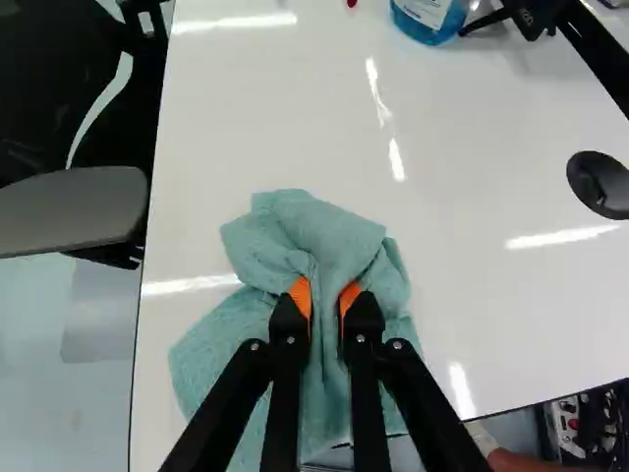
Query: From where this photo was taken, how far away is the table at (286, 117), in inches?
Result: About 11.2 inches from the camera.
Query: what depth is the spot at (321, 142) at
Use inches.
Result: Approximately 10.7 inches.
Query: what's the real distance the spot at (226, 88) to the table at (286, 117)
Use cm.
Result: About 9.5 centimetres, straight-line.
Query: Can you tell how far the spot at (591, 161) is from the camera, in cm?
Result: That's 26.4 centimetres.
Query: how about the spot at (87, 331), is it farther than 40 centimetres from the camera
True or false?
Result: True.
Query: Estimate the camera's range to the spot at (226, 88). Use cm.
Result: About 30.0 centimetres from the camera.
